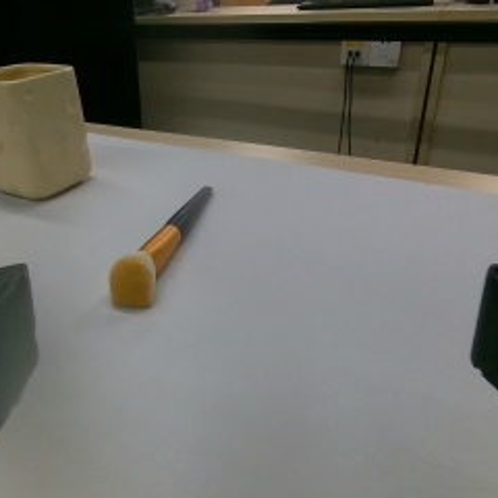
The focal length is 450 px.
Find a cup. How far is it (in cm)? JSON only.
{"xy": [21, 104], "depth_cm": 37.2}
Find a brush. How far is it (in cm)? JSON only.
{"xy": [137, 266], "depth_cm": 26.9}
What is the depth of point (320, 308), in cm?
26.4
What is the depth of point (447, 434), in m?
0.186
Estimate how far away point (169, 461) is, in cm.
18.4
